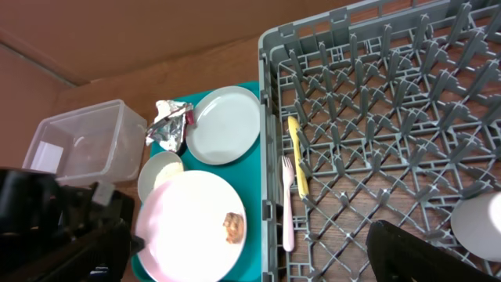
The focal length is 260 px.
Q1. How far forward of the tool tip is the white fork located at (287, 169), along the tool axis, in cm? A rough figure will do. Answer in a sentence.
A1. The gripper's remaining advance to be level with the white fork located at (287, 169) is 31cm.

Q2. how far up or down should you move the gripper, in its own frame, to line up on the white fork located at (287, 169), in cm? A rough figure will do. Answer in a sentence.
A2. In the gripper frame, the vertical correction needed to align with the white fork located at (287, 169) is 16cm down.

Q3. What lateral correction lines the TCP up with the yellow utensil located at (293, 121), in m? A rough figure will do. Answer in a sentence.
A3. Compared with the fingertips, the yellow utensil located at (293, 121) sits off to the side by 0.08m to the right.

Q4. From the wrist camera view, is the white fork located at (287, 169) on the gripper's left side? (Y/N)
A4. N

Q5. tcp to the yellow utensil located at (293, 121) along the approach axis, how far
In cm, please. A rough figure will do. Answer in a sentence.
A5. Measured along the approach axis, the fingertips are short of the yellow utensil located at (293, 121) by 37cm.

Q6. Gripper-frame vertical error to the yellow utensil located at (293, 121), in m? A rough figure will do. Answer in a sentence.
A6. The TCP, moving up or down in the gripper's own frame to center on the yellow utensil located at (293, 121), needs to go 0.09m down.

